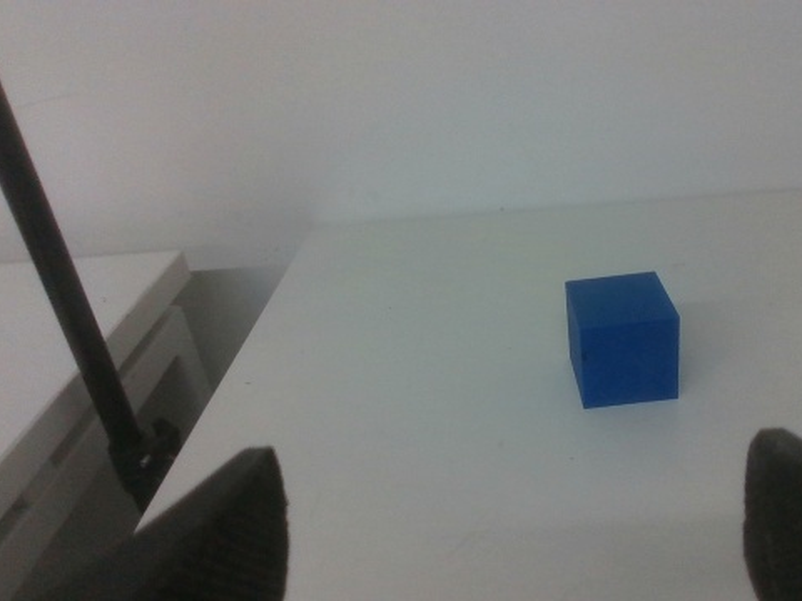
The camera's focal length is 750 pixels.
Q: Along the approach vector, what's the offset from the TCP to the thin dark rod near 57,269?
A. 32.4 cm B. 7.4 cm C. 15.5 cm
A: A.
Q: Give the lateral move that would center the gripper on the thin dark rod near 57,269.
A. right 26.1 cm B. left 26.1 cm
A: B.
